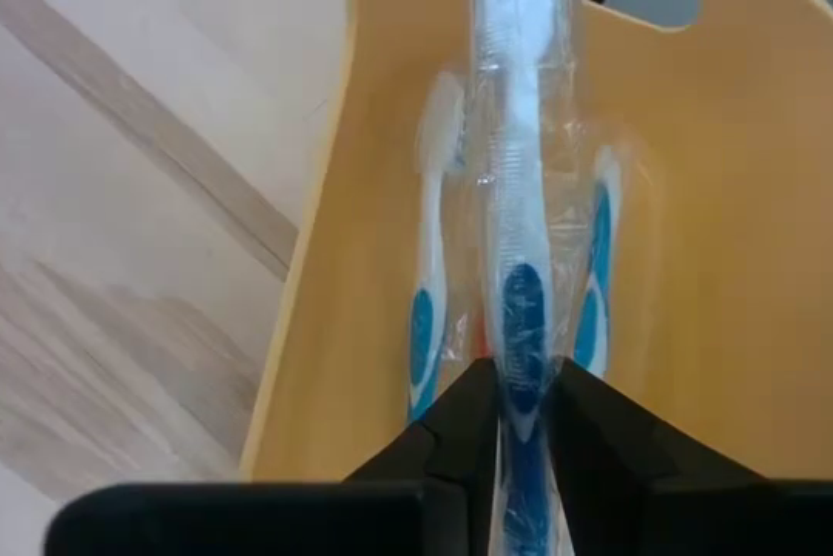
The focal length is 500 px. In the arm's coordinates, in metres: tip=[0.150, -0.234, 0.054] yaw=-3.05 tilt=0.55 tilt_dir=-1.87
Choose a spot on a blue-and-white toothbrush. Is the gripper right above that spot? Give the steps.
Blue-and-white toothbrush: at (429, 309)
Spot straight below the gripper: (525, 368)
Error right in the image ≈ -0.017 m
Error up in the image ≈ 0.016 m
Image right, in the arm's axes = (cos(yaw), sin(yaw)) = (cos(-3.05), sin(-3.05)) = (-0.996, -0.091)
Image up, in the arm's axes = (-sin(yaw), cos(yaw)) = (0.091, -0.996)
Move = error right × image right + error up × image up = -0.017 × (-0.996, -0.091) + 0.016 × (0.091, -0.996) = (0.018, -0.014) m
Goal = tip + move = (0.150, -0.234) + (0.018, -0.014) = (0.168, -0.248) m
Distance to move = √(0.018² + (-0.014)²) = 0.023 m
Lined up (within 0.02 m)? 0.023 ≥ 0.02, so no
